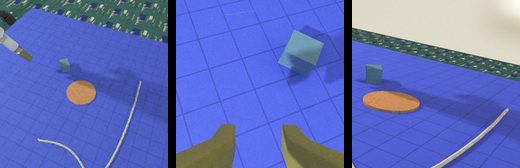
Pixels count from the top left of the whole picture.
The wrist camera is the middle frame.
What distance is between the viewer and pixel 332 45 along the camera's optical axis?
24.9 cm

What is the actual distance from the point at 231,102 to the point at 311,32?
0.466 ft

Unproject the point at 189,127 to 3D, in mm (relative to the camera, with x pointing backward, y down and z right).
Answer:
(-187, 44, -71)

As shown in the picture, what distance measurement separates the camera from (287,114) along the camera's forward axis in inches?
8.23

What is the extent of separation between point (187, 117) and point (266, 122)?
0.083 meters

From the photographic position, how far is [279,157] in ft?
0.632

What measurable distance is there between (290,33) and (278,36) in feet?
0.056

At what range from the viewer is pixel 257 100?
0.682 ft

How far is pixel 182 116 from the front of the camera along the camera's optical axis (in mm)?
189

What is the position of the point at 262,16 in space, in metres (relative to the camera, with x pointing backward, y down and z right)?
(-0.246, -0.089, 0.003)

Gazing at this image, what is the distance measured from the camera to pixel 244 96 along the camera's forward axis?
0.207 m

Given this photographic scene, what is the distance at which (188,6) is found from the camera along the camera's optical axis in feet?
0.763

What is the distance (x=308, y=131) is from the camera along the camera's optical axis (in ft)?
0.678

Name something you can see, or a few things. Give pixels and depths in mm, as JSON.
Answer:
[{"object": "block", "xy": [301, 53], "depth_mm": 203}]

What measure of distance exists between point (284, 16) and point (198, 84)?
0.143 m
